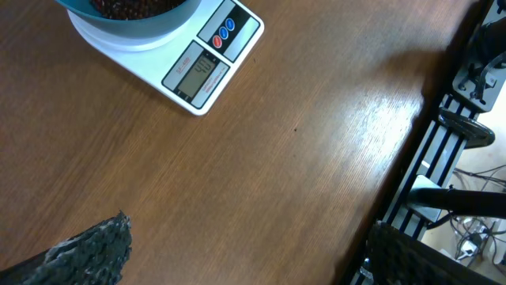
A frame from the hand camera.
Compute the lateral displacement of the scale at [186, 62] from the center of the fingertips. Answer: Maybe 8.0cm to the left.
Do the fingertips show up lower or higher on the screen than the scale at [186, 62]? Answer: The fingertips are lower in the photo.
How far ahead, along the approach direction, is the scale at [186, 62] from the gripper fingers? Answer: 24.9cm.
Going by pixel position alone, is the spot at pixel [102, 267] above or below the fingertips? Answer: In the image, the spot at pixel [102, 267] is below the fingertips.
